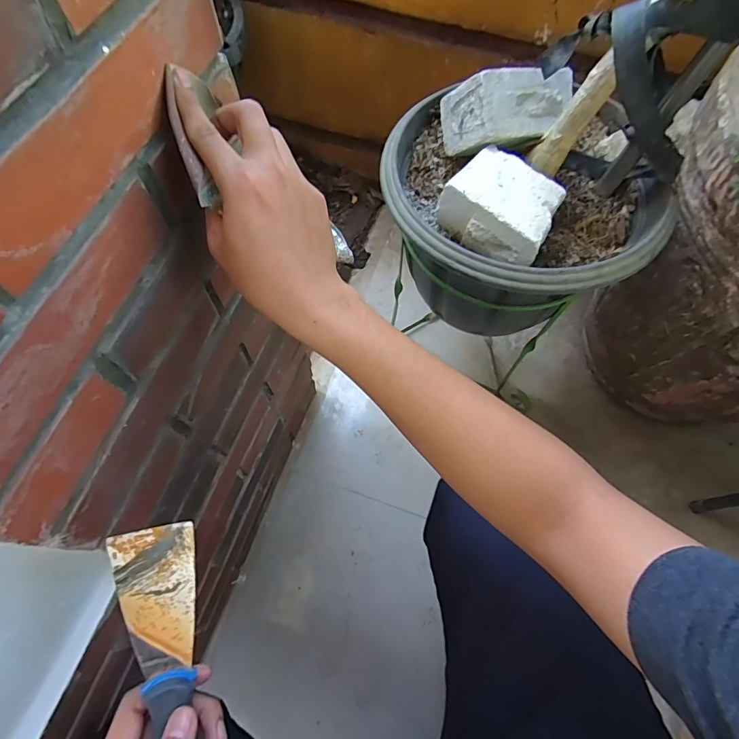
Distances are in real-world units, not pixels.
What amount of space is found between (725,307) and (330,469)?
684 millimetres

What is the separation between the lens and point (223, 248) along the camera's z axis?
0.948ft

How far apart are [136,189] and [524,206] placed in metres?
0.399

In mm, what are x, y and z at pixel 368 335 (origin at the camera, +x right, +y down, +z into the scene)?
(-1, -24, 306)

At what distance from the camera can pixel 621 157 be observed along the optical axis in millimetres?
545

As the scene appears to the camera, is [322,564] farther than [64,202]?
Yes

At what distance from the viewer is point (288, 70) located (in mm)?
1019

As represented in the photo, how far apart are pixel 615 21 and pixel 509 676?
0.642 meters

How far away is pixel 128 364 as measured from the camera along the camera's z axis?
329 millimetres

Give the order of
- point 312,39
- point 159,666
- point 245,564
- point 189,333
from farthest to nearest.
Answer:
point 312,39 → point 245,564 → point 189,333 → point 159,666

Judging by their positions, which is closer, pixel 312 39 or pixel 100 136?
pixel 100 136

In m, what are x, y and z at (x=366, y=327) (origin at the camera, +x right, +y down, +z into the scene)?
(-0.002, -0.030, 0.307)

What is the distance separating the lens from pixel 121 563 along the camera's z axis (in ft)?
0.868

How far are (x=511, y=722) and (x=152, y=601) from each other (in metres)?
0.356

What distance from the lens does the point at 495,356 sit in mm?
973

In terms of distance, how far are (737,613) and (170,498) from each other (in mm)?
470

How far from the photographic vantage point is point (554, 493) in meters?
0.310

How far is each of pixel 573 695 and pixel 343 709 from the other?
481 mm

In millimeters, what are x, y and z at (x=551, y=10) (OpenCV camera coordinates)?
(326, -642, 769)

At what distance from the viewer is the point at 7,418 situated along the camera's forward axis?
24.3cm

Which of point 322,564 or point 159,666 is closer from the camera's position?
point 159,666

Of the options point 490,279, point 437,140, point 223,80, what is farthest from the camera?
point 437,140

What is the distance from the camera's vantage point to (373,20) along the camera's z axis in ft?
2.920
